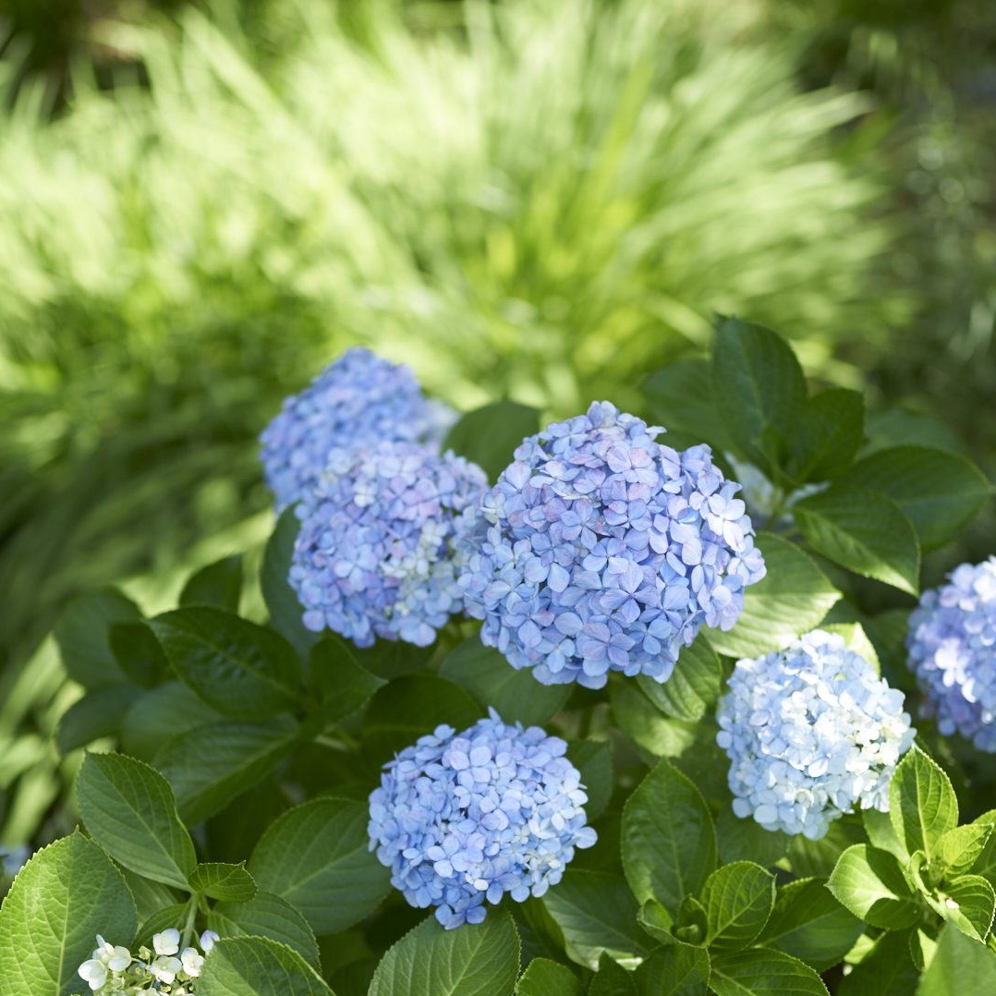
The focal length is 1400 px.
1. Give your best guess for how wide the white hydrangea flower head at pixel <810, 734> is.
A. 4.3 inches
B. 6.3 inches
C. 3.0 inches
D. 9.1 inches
A
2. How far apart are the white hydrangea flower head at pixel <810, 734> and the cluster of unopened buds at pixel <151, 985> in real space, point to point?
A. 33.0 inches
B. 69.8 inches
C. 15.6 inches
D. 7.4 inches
C
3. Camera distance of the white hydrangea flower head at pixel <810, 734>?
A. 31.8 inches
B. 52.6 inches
A
